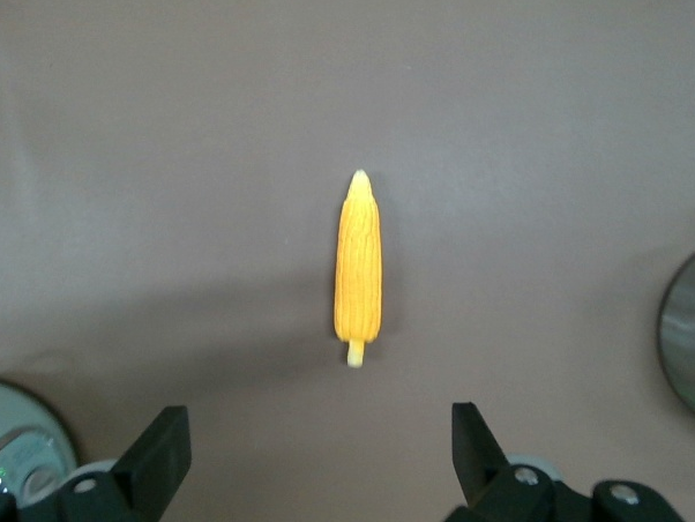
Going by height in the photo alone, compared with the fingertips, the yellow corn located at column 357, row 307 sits higher.
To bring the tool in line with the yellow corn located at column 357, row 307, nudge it right.
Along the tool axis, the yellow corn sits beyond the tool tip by 30.3 centimetres.
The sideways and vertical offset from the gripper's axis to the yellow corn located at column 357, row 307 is 2.0 centimetres right and 4.0 centimetres down.
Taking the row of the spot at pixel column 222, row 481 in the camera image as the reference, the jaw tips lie above it.
